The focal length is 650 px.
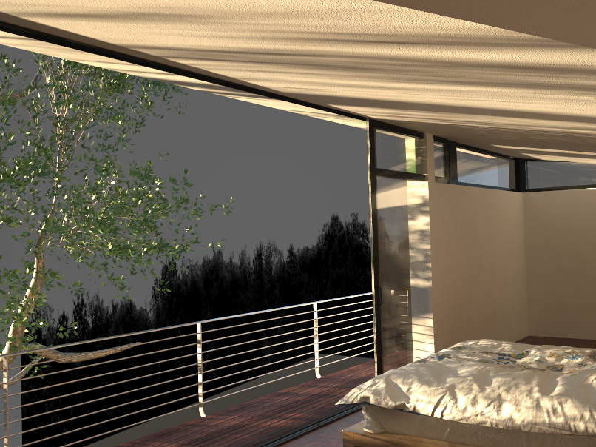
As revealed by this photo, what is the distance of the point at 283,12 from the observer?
2.36 m

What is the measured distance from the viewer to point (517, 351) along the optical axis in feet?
15.3

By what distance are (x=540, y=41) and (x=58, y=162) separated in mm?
6911

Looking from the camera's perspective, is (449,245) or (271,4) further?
(449,245)

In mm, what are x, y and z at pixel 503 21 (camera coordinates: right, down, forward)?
(697, -684, 2173)

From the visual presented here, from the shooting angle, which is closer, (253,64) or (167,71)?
(253,64)

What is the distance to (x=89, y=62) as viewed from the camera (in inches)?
168

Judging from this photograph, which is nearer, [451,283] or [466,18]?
[466,18]

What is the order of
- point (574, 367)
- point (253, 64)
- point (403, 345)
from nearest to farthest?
point (253, 64)
point (574, 367)
point (403, 345)

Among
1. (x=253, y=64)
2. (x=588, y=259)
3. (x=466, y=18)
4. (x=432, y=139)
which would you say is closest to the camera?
(x=466, y=18)

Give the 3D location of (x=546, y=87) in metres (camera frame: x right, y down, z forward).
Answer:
(1.28, -0.70, 3.29)

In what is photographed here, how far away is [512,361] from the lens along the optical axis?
4314 millimetres

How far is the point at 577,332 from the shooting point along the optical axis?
850 centimetres

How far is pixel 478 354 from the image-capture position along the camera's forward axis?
178 inches

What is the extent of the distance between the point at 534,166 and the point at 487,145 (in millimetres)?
1916

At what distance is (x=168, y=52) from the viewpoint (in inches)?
137

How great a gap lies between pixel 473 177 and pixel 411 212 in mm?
1832

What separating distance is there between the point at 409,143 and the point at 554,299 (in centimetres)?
378

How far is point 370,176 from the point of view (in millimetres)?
5727

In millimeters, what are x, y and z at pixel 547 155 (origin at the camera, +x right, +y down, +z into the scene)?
(3066, -840, 7883)

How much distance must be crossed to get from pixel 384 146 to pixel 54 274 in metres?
4.58

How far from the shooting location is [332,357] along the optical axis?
142 ft

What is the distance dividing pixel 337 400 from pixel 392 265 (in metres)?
1.30
